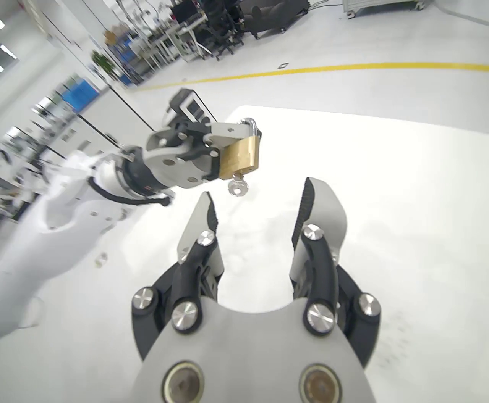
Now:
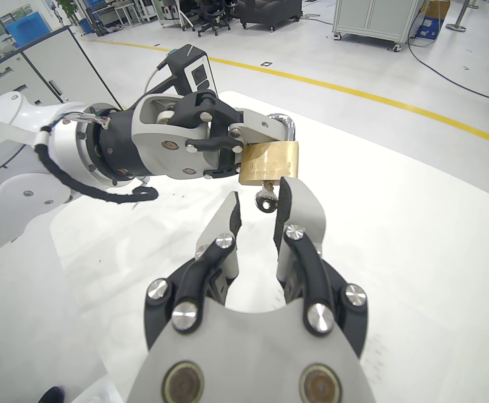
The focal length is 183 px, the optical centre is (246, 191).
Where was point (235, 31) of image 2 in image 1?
[249, 44]
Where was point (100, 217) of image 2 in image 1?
[156, 231]
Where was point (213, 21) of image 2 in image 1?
[227, 42]
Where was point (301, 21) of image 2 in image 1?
[310, 11]
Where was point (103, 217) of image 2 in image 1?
[158, 231]
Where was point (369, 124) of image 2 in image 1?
[406, 94]
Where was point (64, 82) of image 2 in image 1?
[117, 131]
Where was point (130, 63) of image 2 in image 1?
[165, 102]
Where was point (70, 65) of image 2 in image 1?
[119, 118]
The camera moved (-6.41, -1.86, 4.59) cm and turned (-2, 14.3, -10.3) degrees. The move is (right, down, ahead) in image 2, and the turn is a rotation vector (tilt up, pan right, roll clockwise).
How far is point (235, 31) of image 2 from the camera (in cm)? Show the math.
Match in image 1: (249, 44)
Lens distortion: too large to triangulate
Depth by eye ≈ 338.6 cm
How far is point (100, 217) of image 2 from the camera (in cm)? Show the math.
Match in image 1: (156, 231)
Lens distortion: too large to triangulate
Depth by eye ≈ 37.9 cm
